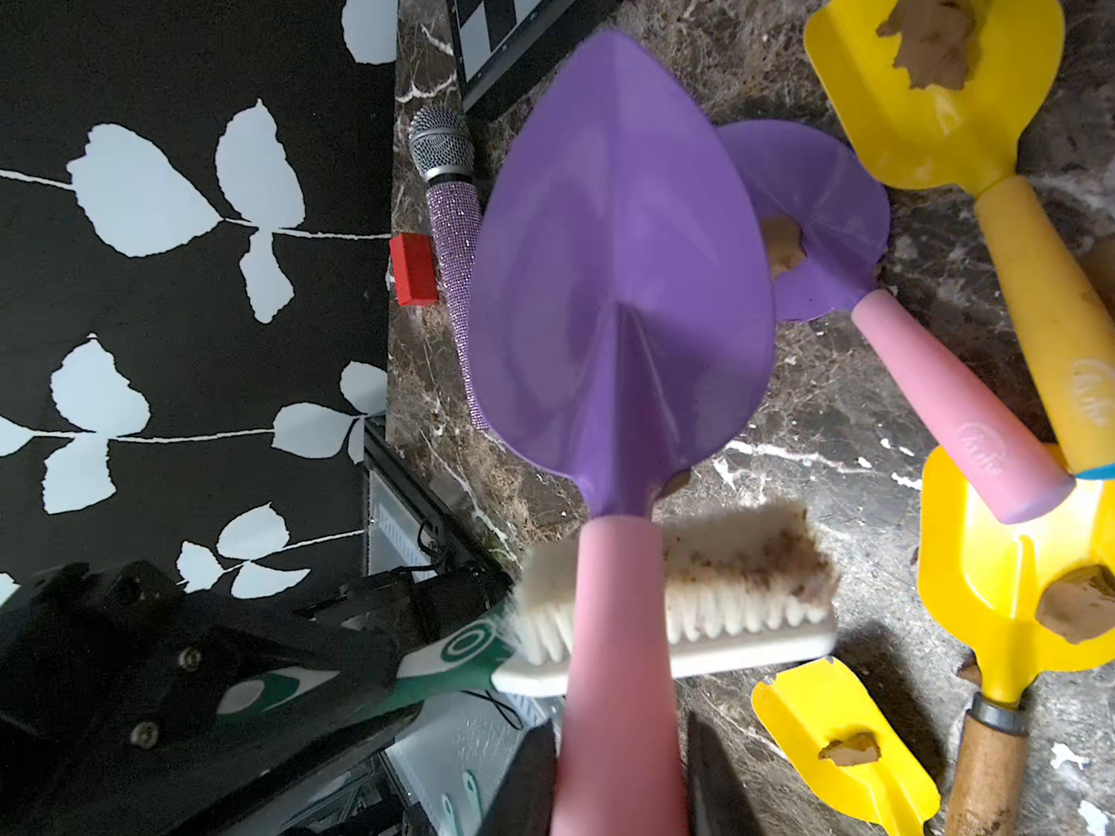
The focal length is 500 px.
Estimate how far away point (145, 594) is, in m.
0.157
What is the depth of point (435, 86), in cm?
44.2
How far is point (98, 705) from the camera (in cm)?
14.0
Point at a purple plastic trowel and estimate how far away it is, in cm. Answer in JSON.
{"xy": [806, 178], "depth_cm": 23.3}
